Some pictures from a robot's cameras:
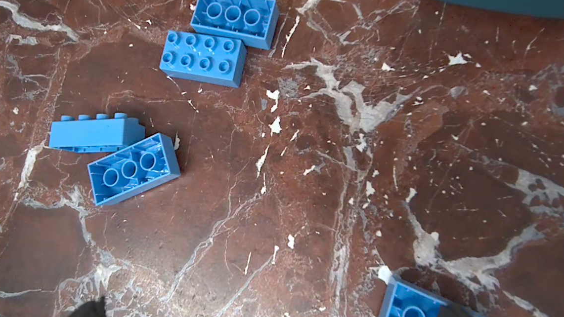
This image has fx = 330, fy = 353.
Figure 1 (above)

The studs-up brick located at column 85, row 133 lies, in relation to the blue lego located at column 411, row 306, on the left side of it in the image.
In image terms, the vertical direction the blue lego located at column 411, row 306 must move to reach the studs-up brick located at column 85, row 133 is up.
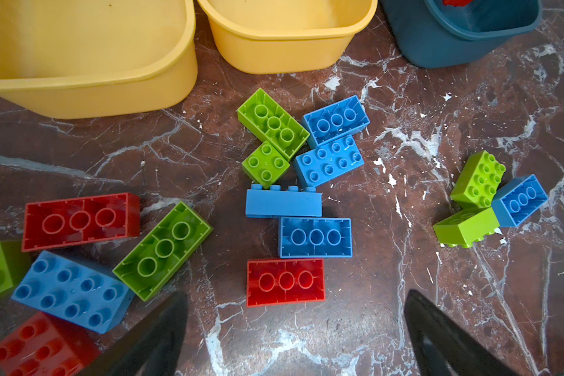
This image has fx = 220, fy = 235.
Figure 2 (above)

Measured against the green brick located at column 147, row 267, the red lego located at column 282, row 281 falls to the right in the image.
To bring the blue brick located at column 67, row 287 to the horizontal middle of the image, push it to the right.
